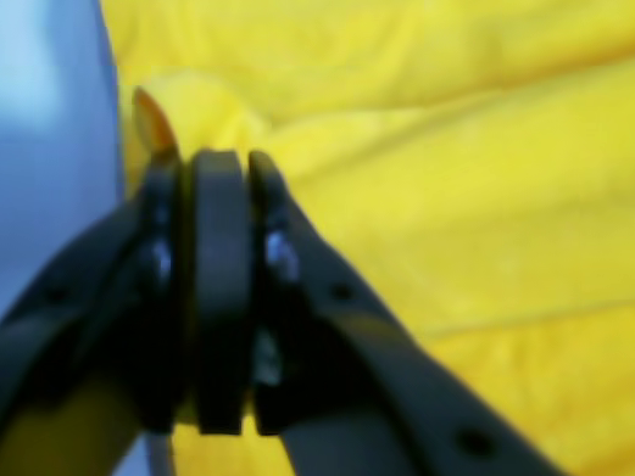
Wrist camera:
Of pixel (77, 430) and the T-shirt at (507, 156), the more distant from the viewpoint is the T-shirt at (507, 156).
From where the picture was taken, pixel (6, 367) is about 68 millimetres away.
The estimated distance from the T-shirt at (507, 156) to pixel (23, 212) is 141 millimetres.
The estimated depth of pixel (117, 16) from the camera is 188 millimetres.
